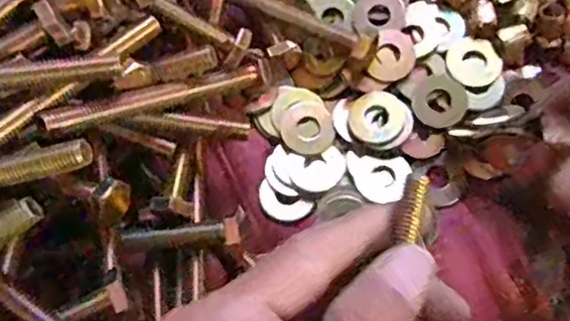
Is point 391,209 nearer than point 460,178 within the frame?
Yes

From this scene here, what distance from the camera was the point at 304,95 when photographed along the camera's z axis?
0.300 metres

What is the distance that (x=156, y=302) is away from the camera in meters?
0.269

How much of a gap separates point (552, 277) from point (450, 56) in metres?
0.105

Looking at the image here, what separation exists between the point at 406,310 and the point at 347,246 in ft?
0.086

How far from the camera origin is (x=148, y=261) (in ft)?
0.895

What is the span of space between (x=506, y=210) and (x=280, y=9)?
0.133 meters

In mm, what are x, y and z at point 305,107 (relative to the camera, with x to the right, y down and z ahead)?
(9, -24, 298)

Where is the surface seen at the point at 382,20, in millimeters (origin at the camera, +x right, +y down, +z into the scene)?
(45, -65, 303)

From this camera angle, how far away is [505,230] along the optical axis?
283 mm

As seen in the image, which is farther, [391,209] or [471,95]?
[471,95]

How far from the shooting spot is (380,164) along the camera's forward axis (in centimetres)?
28.8

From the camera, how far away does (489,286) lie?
279mm

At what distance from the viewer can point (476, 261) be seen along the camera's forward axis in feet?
0.925

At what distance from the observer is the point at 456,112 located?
0.954ft

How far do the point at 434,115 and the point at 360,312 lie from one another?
12.5cm

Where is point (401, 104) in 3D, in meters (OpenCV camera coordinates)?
(0.051, -0.025, 0.289)

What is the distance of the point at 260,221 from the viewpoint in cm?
28.6

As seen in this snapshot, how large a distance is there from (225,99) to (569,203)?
5.98 inches

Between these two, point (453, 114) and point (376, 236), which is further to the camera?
point (453, 114)

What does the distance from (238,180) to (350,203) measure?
0.166 ft
